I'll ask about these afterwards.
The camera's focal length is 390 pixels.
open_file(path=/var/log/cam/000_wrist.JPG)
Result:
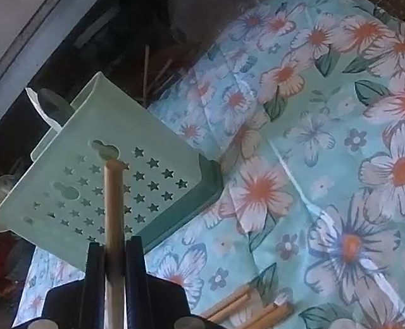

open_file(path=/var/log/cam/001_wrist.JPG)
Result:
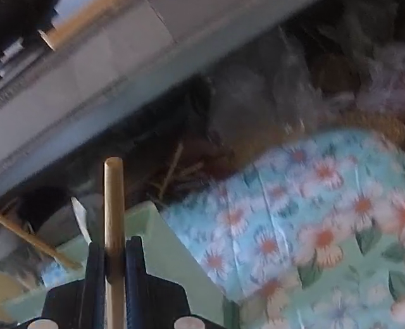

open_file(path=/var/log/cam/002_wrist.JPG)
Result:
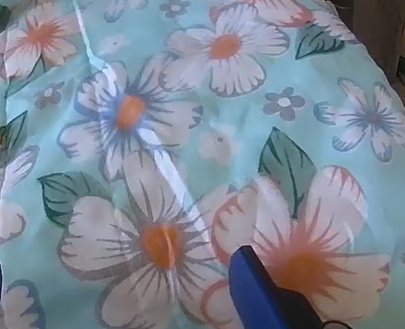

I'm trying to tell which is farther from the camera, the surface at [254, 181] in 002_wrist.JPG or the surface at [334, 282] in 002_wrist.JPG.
I think the surface at [254, 181] in 002_wrist.JPG.
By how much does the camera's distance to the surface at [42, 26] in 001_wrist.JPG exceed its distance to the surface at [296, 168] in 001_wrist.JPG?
About 14.8 centimeters further away.
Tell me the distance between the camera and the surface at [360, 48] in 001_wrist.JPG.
I'd say 62.5 centimeters.
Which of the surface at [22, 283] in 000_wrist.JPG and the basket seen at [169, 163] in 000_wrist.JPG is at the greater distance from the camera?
the surface at [22, 283] in 000_wrist.JPG
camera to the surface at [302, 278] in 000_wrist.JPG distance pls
It's 23.3 centimeters away.
